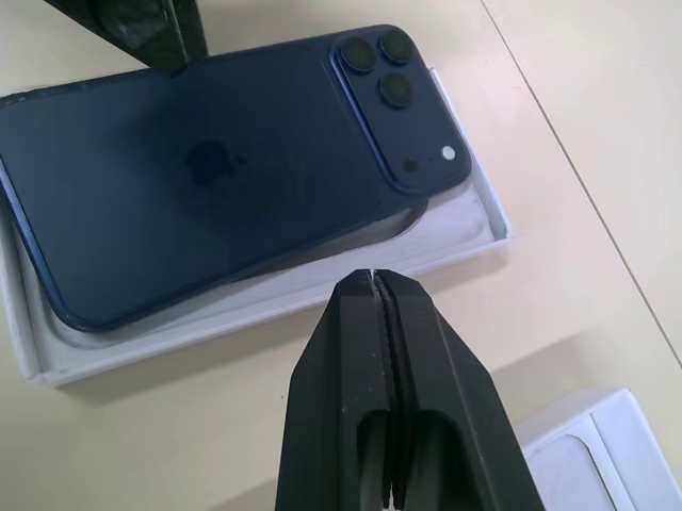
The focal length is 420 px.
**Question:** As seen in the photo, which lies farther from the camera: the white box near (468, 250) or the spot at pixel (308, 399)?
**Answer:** the white box near (468, 250)

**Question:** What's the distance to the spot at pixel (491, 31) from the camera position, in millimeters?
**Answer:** 256 millimeters

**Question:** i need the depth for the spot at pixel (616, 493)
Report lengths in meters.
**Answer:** 0.173 meters

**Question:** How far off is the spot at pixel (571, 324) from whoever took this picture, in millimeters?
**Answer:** 207 millimeters

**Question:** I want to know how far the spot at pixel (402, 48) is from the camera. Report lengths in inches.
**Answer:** 7.4 inches

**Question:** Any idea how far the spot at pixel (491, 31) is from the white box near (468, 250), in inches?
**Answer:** 6.1 inches

